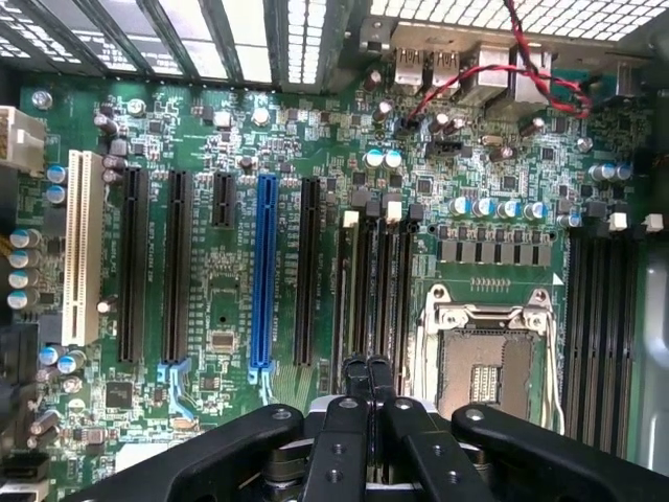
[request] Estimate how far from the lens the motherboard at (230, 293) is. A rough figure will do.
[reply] 8 in
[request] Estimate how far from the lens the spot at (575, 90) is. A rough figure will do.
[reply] 8 in
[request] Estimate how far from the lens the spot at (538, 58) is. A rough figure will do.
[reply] 7 in
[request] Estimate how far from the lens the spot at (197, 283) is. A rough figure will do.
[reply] 8 in
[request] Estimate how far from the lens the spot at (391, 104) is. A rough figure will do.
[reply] 8 in
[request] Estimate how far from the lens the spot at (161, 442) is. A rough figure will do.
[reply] 8 in
